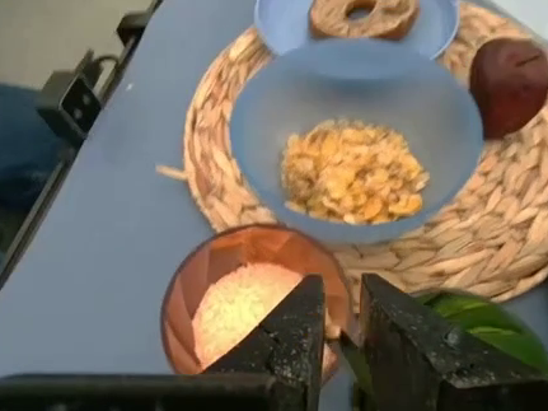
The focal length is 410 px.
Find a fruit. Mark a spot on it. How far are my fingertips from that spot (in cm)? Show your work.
Where the fingertips would meet: at (339, 288), depth ≈ 10.9 cm
Fruit: at (510, 69), depth ≈ 29.7 cm
Ahead = object depth - fingertip depth = 29.7 - 10.9 = 18.8 cm
Right of the fingertips ≈ 14.3 cm
Down from the fingertips ≈ -12.7 cm
Distance = √(ahead² + right² + down²) = √(18.8² + 14.3² + (-12.7)²) = 26.8 cm
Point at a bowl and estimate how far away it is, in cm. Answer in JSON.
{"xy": [364, 80], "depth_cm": 34.5}
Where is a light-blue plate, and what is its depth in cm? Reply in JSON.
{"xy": [440, 6], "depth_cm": 40.6}
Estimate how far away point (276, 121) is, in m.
0.336
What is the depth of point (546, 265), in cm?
29.7
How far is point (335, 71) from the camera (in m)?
0.341
